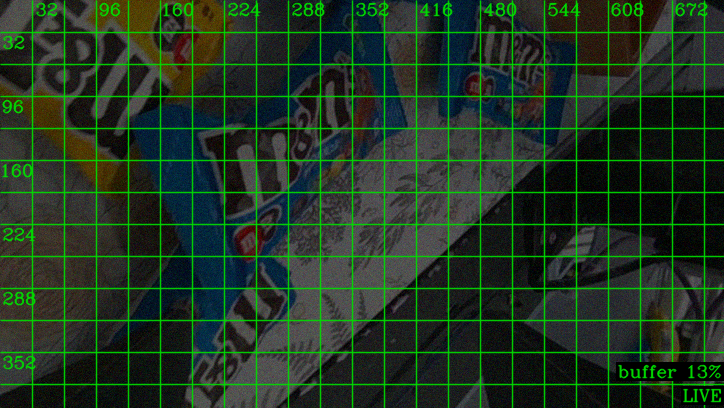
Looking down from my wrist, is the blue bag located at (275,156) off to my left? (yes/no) yes
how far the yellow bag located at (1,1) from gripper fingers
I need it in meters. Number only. 0.100
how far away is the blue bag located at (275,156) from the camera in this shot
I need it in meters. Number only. 0.184
